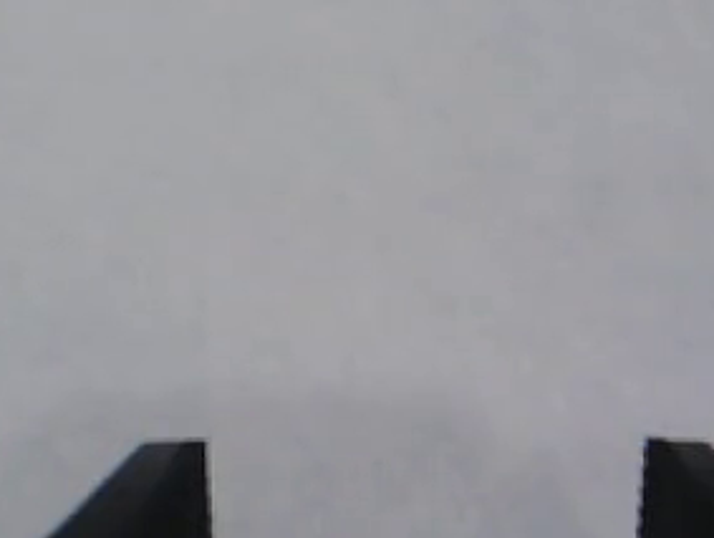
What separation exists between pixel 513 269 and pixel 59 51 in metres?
0.097

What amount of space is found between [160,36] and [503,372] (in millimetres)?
96

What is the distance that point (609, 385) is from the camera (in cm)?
21.4

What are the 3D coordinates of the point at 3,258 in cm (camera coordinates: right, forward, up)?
(-6.0, 21.5, 0.2)

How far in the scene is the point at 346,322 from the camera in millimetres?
215

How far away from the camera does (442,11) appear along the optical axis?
25.8 cm

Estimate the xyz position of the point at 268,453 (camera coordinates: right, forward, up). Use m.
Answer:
(-0.014, 0.201, -0.029)

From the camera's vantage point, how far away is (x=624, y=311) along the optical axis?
22.3 cm

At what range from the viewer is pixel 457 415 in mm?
208

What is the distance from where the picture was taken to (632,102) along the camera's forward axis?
0.250m

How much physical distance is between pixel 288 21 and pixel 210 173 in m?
0.042

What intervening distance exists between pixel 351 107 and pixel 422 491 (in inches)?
3.12

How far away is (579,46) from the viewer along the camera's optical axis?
0.257m

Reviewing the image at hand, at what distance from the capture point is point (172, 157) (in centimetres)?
23.1

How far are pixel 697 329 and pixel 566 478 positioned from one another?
0.040m

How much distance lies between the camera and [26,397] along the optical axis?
0.202 meters

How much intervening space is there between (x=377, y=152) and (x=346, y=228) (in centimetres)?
1.9

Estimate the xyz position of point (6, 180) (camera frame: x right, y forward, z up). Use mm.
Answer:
(-62, 224, 16)
